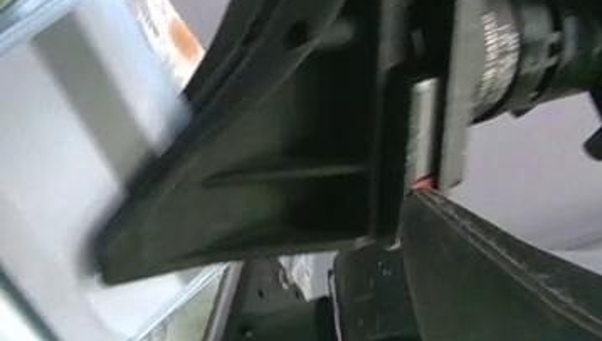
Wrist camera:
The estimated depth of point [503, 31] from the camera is 22.7 centimeters.
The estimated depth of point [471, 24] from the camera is 20.3 centimeters.
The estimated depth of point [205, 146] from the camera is 18.9 centimeters.
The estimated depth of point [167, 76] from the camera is 18.7 centimeters.
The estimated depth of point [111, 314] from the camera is 19.2 centimeters.
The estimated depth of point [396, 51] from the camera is 20.2 centimeters.
